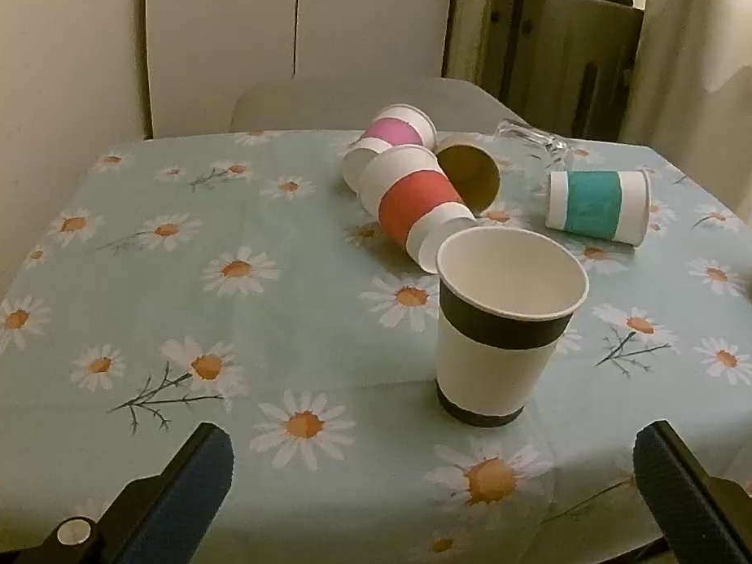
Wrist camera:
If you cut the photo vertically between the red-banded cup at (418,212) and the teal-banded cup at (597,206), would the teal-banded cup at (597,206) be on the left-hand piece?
no
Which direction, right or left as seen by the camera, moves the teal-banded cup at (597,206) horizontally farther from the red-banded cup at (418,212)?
right
